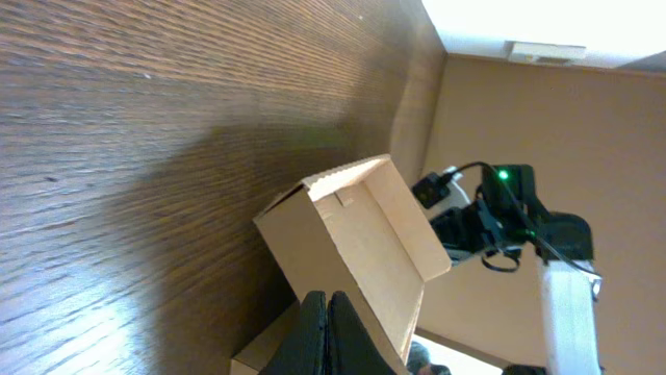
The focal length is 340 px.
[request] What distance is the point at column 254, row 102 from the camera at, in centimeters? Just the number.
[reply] 18.2
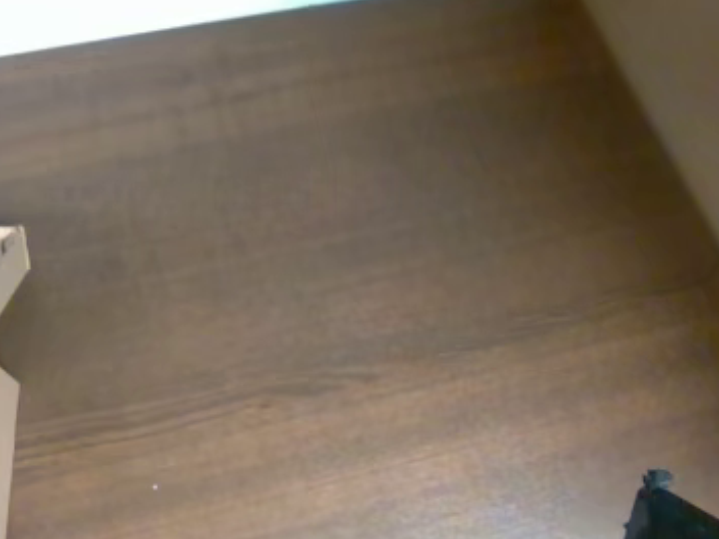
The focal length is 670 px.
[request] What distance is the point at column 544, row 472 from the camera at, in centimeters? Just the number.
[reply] 56.4
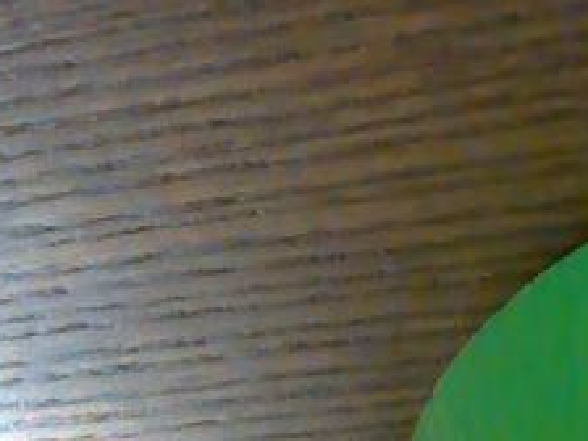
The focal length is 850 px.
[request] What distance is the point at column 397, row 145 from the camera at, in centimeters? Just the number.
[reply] 7.4
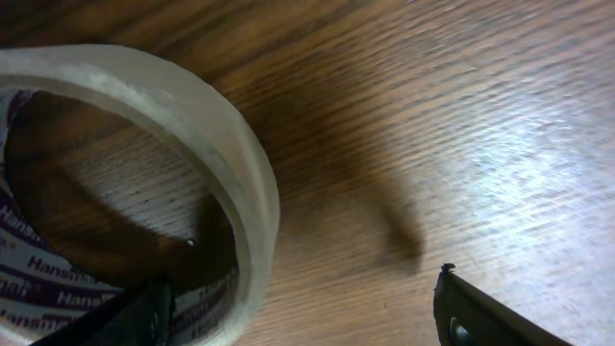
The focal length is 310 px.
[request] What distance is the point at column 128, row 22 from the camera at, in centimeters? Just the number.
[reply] 7.6
